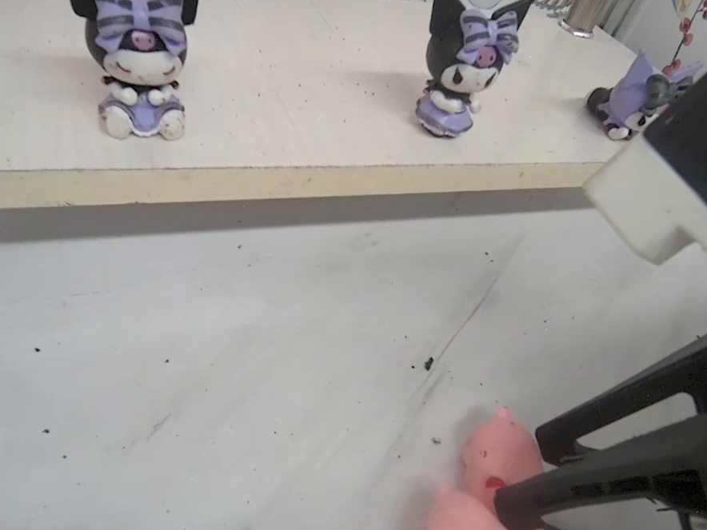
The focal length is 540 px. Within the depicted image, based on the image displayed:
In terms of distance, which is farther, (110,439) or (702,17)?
(702,17)

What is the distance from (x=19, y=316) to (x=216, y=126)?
113 mm

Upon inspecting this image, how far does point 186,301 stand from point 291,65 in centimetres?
13.5

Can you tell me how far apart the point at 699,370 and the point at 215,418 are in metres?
0.180

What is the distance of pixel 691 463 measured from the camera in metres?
0.140

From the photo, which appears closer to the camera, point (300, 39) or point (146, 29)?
point (146, 29)

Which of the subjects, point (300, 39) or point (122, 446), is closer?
point (122, 446)

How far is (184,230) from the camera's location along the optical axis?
0.923ft

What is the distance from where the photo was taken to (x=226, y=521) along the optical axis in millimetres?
187

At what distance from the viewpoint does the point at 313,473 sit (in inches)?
8.24

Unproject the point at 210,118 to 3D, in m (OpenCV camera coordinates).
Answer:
(-0.065, -0.060, 0.241)

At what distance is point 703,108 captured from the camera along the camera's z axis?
0.142m

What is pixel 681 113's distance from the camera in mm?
145

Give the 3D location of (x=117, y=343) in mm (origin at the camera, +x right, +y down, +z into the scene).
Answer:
(-102, 32, 224)

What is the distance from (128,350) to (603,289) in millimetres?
283

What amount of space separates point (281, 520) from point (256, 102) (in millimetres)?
176

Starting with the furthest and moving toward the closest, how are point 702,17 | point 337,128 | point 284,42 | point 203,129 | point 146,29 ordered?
1. point 702,17
2. point 284,42
3. point 337,128
4. point 203,129
5. point 146,29

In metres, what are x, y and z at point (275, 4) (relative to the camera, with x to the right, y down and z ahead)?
(-0.052, -0.155, 0.352)

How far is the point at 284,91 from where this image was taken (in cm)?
27.6

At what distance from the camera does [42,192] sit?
0.194 meters

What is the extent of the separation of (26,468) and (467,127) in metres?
0.242

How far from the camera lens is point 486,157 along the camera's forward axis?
0.933ft

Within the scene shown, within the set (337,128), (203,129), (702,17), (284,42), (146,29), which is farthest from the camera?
(702,17)
